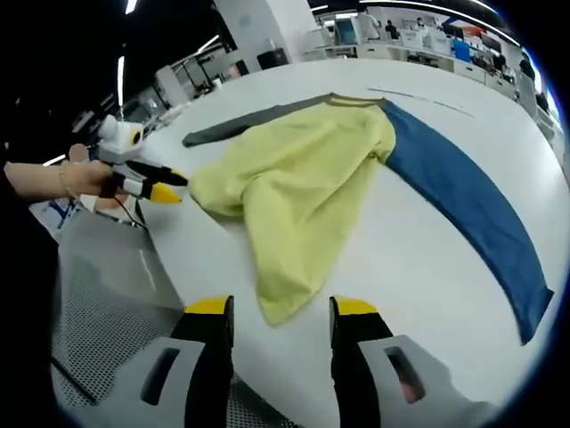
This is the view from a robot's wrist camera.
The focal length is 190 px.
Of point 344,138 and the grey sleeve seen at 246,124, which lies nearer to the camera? point 344,138
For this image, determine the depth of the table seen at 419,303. about 10.5 centimetres
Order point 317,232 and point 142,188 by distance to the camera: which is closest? point 317,232
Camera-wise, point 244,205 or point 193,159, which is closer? point 244,205
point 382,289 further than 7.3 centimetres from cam yes
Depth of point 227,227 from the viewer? about 22.4 centimetres
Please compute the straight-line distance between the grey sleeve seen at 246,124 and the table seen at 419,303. about 46.4 centimetres
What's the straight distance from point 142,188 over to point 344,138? about 30.3 centimetres
